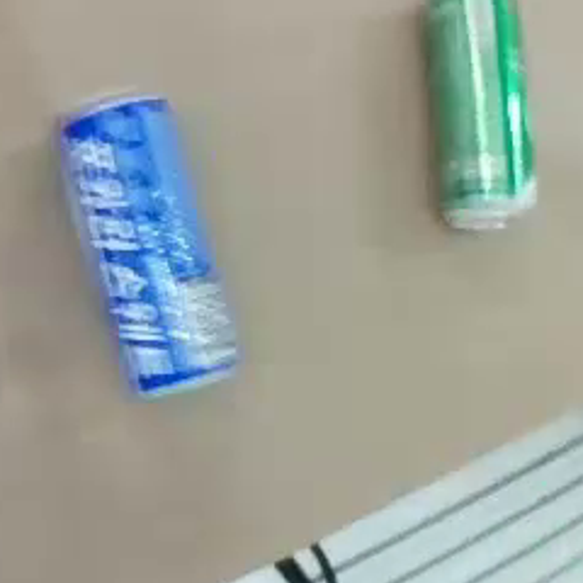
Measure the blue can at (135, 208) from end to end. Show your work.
Physical span ≈ 13.1 cm
Edge pixels: (104, 100), (187, 387)
Apparent span = √((187 − 104)² + (387 − 100)²) = 299 px
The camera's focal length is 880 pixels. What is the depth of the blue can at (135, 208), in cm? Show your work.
Depth = focal length × physical span / apparent span = 880 × 13.1 / 299 = 38.6 cm
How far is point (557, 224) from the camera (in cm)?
48.9
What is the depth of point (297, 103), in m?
0.441
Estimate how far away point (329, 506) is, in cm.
45.4
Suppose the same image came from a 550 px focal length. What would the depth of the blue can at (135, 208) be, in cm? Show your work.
Depth = focal length × physical span / apparent span = 550 × 13.1 / 299 = 24.1 cm
